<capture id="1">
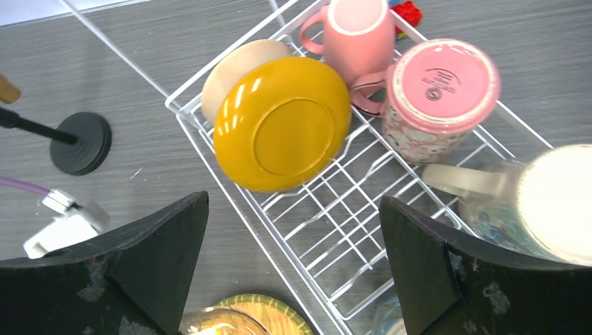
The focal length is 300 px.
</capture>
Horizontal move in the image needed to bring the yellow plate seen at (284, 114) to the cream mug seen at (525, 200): right.
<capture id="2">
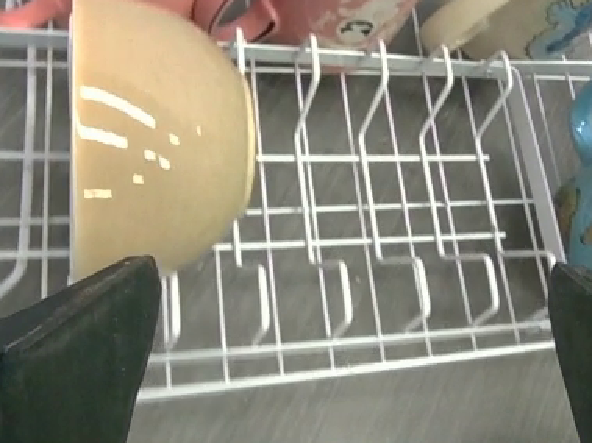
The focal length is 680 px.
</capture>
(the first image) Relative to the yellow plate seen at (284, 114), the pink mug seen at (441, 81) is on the right in the image.
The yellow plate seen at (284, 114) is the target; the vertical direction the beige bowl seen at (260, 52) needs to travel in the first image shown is down.
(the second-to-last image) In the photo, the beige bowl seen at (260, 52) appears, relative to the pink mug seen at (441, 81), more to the left.
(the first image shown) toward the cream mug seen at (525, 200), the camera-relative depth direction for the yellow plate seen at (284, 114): closer
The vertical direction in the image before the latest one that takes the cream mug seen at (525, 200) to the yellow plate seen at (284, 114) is up.
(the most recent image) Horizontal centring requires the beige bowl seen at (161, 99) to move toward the right.
